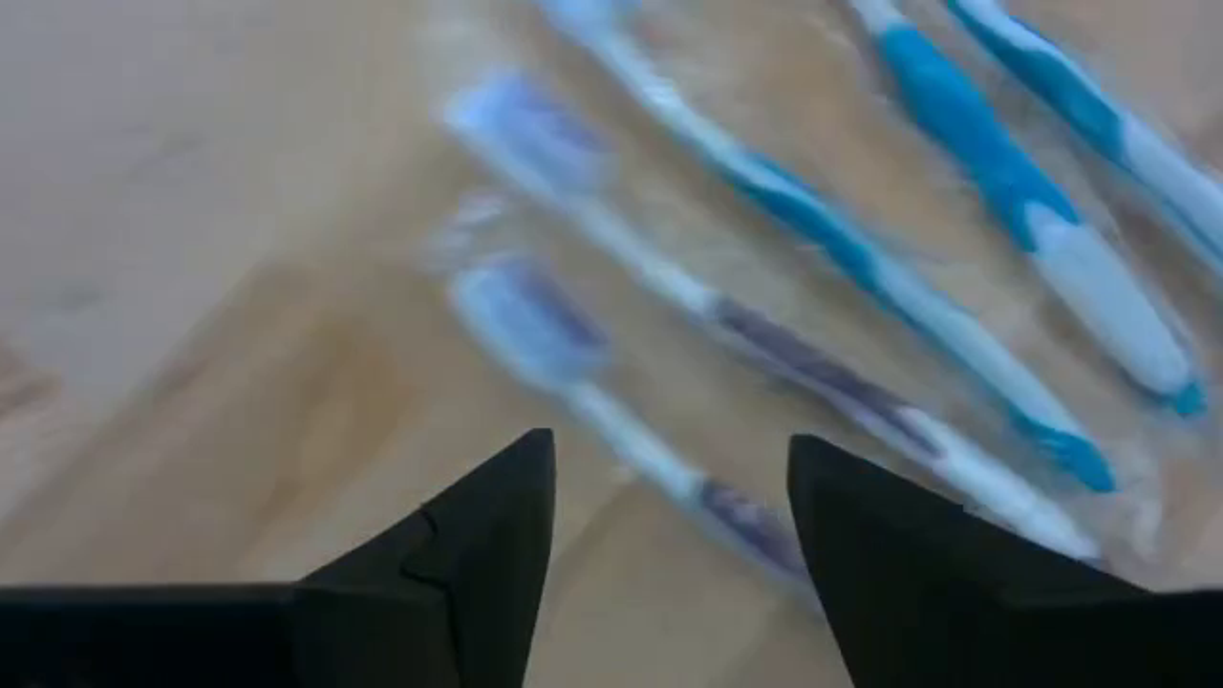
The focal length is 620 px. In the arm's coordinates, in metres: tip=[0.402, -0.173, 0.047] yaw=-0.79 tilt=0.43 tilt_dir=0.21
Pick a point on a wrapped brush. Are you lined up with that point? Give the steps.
Wrapped brush: at (595, 413)
Going straight down, the gripper lands at: (583, 412)
Error right in the image ~ 0.004 m
Error up in the image ~ -0.001 m
Image right, in the arm's axes = (cos(yaw), sin(yaw)) = (cos(-0.79), sin(-0.79)) = (0.704, -0.710)
Image up, in the arm's axes = (-sin(yaw), cos(yaw)) = (0.710, 0.704)
Move = error right * image right + error up * image up = 0.004 * (0.704, -0.710) + (-0.001) * (0.710, 0.704) = (0.002, -0.004) m
Goal = tip + move = (0.402, -0.173) + (0.002, -0.004) = (0.404, -0.177) m
Distance to move = sqrt(0.002**2 + (-0.004)**2) = 0.004 m
Lined up (within 0.02 m)? 0.004 < 0.02, so yes
